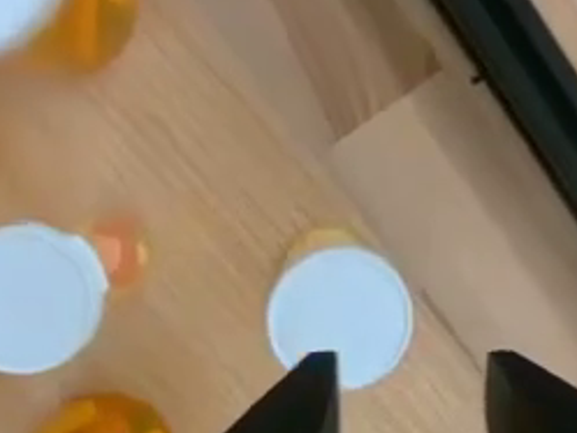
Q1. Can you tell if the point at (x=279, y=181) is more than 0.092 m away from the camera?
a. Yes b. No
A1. a

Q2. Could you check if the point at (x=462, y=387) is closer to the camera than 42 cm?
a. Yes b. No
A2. a

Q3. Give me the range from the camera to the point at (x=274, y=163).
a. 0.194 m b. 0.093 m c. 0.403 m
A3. a

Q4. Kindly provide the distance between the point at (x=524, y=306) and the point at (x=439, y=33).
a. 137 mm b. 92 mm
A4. b

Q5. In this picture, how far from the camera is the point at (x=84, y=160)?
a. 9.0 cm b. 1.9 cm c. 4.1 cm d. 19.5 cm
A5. d

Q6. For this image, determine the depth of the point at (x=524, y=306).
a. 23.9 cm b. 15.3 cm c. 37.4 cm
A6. a

